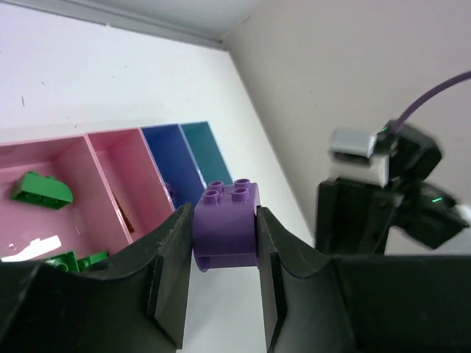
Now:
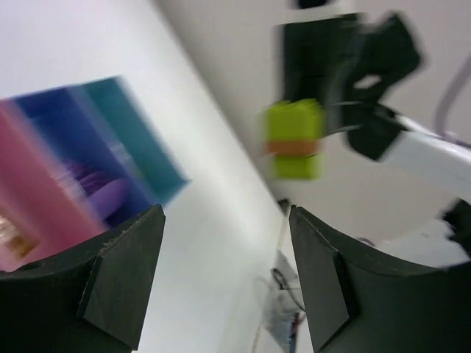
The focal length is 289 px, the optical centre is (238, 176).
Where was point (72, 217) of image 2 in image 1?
[163, 215]
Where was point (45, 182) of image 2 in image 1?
[152, 186]
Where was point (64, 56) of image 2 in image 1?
[171, 104]
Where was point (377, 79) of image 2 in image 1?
moved
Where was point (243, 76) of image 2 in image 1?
[304, 134]
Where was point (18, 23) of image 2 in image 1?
[149, 80]
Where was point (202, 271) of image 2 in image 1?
[244, 293]
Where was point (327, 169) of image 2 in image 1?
hidden
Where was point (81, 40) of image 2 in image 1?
[184, 93]
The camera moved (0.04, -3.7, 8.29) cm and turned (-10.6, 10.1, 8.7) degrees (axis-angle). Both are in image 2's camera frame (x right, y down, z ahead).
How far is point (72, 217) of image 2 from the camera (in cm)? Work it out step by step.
Same point in image 1: (163, 215)
Lens distortion: small
Without the rotation = (163, 215) rotated by (10.6, -10.1, -8.7) degrees = (110, 178)
Parallax in y = 178 − 217 = -39 px
Pixels from centre = 178 − 176 = 2 px
Depth = (focal length × move down − pixels from centre × move ahead) ÷ parallax = (289 × (-3.7) − 2 × 8.29) ÷ (-39) = (-1069.3 − 16.58) ÷ (-39) = -1085.88 ÷ (-39) = 27.8 cm
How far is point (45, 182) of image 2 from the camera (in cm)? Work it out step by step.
Same point in image 1: (152, 186)
Lens distortion: small
Without the rotation = (152, 186) rotated by (10.6, -10.1, -8.7) degrees = (91, 149)
Parallax in x = 91 − 45 = 46 px
Pixels from centre = 91 − 238 = -147 px
Depth = (focal length × move right − pixels from centre × move ahead) ÷ parallax = (289 × 0.04 − (-147) × 8.29) ÷ 46 = (11.56 − (-1218.63)) ÷ 46 = 1230.19 ÷ 46 = 26.7 cm
